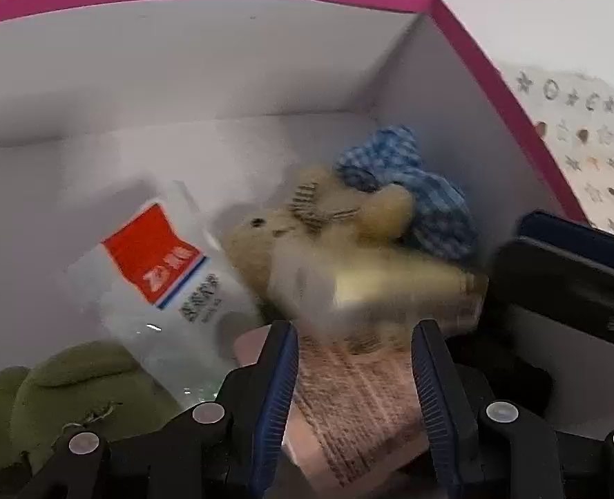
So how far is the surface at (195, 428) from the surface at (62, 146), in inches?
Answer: 8.3 inches.
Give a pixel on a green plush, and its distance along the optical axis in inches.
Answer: (31, 408), 4.1 inches
